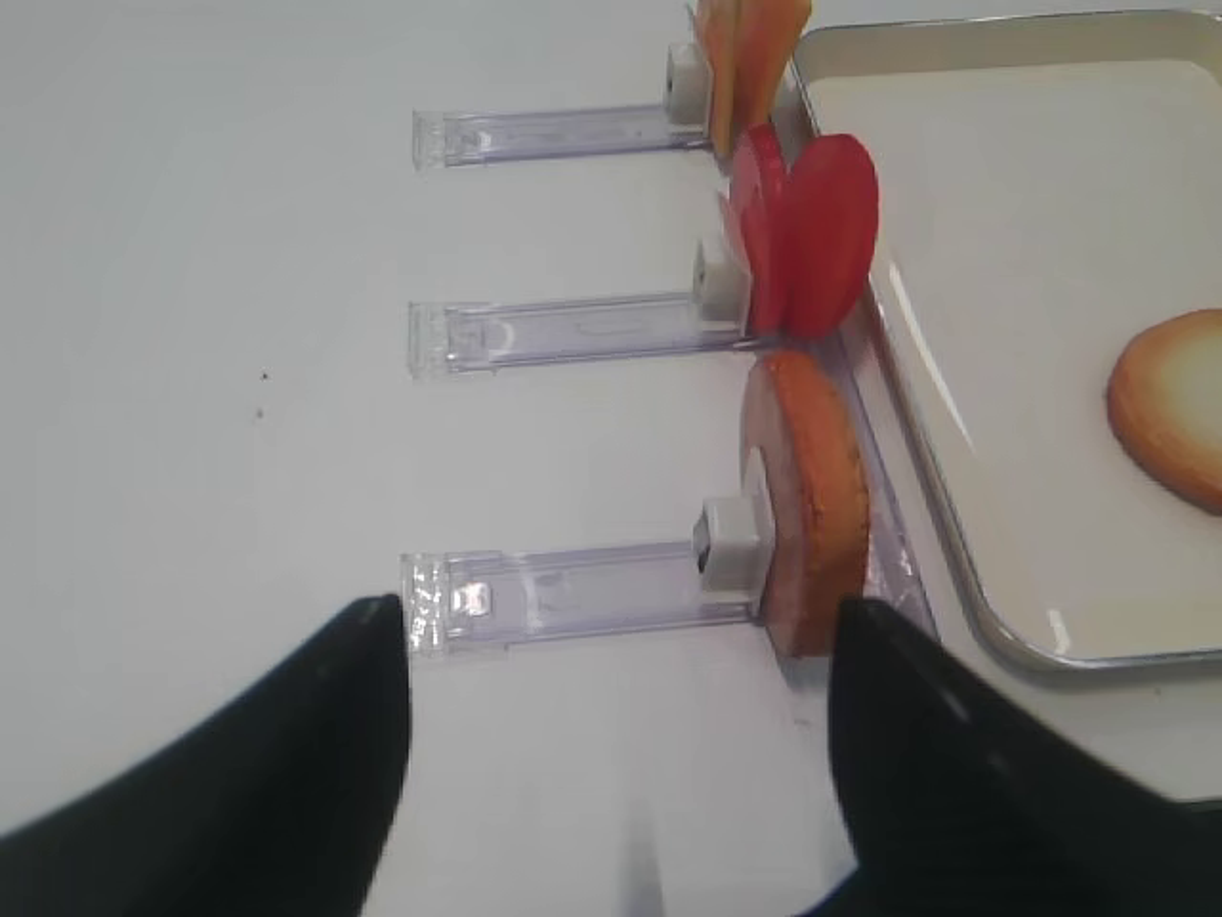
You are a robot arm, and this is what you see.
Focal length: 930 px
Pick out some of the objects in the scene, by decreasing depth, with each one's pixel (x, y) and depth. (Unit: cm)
clear plastic rail: [440, 138], 49.6 cm
white tray: [1053, 186], 47.0 cm
clear plastic rail: [443, 339], 41.6 cm
brown toy bun: [1165, 386], 38.1 cm
red toy tomato slice: [829, 209], 36.0 cm
clear plastic rail: [476, 600], 34.2 cm
brown toy bun: [800, 426], 26.7 cm

